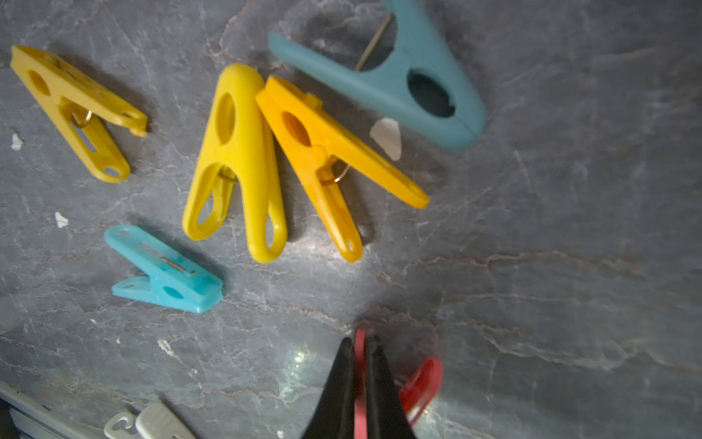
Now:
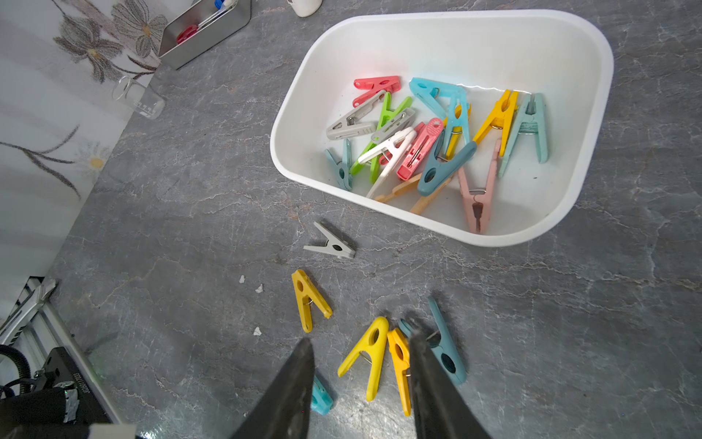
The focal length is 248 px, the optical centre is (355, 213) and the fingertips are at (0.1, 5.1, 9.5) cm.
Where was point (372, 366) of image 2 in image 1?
[245, 190]
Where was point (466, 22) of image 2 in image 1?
out of view
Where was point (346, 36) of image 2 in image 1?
out of view
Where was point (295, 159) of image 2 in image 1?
out of view
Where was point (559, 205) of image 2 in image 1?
out of view
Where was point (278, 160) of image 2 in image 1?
out of view
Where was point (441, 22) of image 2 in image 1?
out of view
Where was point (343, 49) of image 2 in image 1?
out of view
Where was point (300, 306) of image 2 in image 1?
[65, 130]
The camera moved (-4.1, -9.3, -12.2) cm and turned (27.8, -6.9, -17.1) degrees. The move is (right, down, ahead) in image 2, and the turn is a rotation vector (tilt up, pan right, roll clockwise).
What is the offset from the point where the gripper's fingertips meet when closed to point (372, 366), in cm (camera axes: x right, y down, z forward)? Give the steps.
Same point in image 1: (245, 190)
Lens distortion: small
Without the rotation = (245, 190) rotated by (-27.8, 6.9, 17.1) degrees = (269, 284)
Shift in x = 269 - 372 = -103 px
Pixels from centre = 269 - 355 = -86 px
Depth = (focal length · move right - pixels from centre · move ahead) / shift = (248 · (-4.1) - (-86) · (-12.2)) / (-103) = (-1016.8 - 1049.2) / (-103) = -2066 / (-103) = 20.1 cm
Right of the camera ≈ 1.4 cm
Down from the camera ≈ 11.6 cm
Offset = (right, down, depth) - fingertips = (1.4, 11.6, 20.1) - (0.1, 5.1, 9.5) = (1.3, 6.5, 10.6) cm
Between the fingers? no
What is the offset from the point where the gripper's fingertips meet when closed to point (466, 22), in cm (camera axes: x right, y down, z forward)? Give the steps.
Same point in image 1: out of view, so can't triangulate
Depth by eye ≈ 19.8 cm
Right of the camera ≈ 8.9 cm
Down from the camera ≈ -14.2 cm
Offset = (right, down, depth) - fingertips = (8.9, -14.2, 19.8) - (0.1, 5.1, 9.5) = (8.8, -19.3, 10.3) cm
Between the fingers? no
